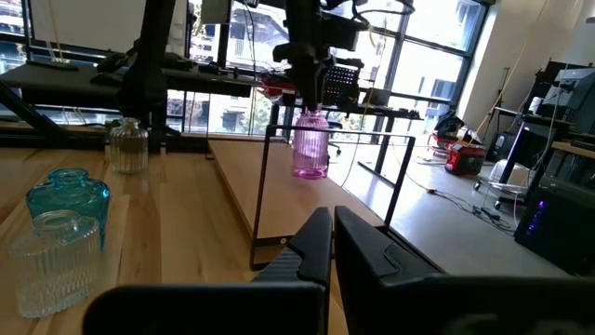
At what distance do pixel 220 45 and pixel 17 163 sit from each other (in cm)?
117.6

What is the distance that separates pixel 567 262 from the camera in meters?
2.27

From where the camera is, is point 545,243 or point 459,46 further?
point 459,46

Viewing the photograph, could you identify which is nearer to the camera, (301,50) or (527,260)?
(301,50)

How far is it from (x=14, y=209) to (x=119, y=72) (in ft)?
3.14

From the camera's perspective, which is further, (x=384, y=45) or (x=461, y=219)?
(x=384, y=45)

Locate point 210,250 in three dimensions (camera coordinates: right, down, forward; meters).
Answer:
(-0.119, 0.107, 0.389)

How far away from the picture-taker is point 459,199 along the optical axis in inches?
128.46

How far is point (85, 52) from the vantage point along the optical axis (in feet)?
8.99

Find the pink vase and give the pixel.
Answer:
[310, 144]

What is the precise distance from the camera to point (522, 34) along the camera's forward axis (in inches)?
180.08

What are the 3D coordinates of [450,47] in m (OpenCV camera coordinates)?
(2.235, -1.816, 4.531)

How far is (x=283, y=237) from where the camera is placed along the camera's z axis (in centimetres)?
37.3

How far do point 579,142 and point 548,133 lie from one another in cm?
35.3

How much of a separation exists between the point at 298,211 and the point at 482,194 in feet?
12.30

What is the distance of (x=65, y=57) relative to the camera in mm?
2707

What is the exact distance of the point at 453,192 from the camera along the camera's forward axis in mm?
3453

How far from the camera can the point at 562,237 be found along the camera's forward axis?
2296mm
